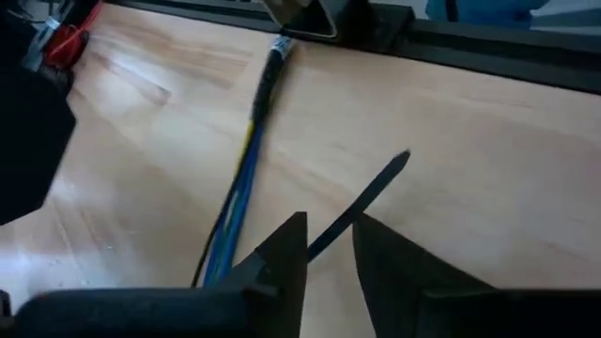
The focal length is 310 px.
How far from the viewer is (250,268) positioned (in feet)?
0.214

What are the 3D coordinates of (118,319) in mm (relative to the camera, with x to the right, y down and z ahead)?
(-22, 17, 35)

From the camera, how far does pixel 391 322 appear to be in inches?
2.86

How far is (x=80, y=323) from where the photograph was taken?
35 millimetres

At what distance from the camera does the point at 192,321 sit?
0.035 m

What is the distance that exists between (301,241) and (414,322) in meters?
0.036

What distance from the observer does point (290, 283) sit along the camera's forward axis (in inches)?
2.68

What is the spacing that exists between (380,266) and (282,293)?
0.031 m

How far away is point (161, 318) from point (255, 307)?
0.011 m

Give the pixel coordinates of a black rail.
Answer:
(451,29)

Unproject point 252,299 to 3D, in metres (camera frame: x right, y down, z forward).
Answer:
(-0.006, 0.015, 0.036)

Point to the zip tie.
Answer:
(362,201)

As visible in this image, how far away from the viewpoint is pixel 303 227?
9.1 centimetres

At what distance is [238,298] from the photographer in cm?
3.4

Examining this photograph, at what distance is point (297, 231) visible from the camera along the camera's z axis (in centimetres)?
9.1
